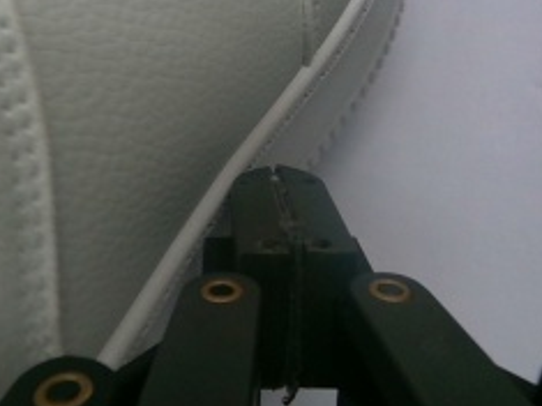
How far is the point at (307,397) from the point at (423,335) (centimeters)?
6.7 cm
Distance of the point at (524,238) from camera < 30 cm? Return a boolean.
true
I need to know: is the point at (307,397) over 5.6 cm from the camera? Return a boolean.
true
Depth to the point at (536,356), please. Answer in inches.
5.4 in
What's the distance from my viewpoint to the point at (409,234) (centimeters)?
15.1 cm
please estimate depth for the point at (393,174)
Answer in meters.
0.158 m
